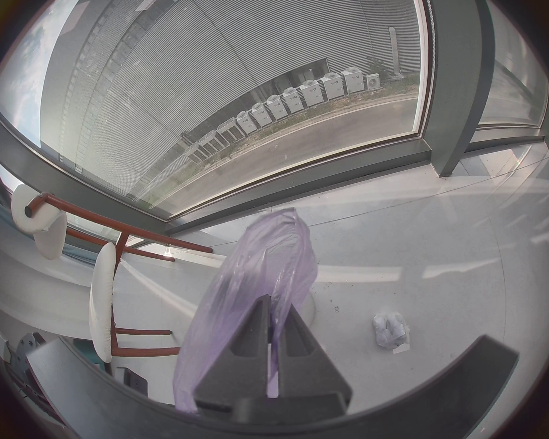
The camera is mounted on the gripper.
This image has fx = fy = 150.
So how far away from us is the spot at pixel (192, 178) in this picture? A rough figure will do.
57 centimetres

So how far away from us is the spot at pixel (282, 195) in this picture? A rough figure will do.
59 centimetres

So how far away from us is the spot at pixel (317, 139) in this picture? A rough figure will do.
45 centimetres

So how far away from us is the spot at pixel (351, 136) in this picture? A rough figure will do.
43 centimetres

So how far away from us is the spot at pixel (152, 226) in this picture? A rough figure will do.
80 centimetres

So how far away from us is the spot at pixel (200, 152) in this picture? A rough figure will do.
46 centimetres

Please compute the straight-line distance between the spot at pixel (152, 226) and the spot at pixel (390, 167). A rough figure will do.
123 centimetres

